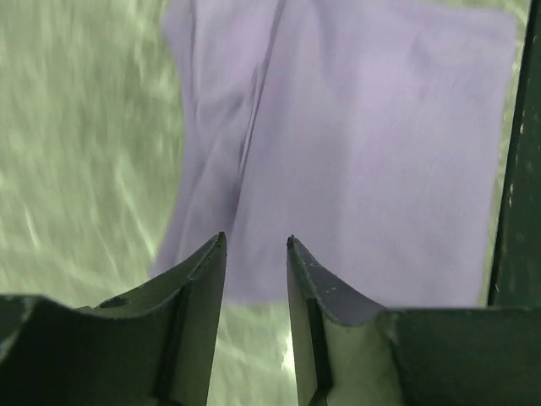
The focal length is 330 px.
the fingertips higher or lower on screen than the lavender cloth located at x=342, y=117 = lower
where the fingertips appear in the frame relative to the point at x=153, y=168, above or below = below
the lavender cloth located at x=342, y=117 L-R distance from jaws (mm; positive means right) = 62
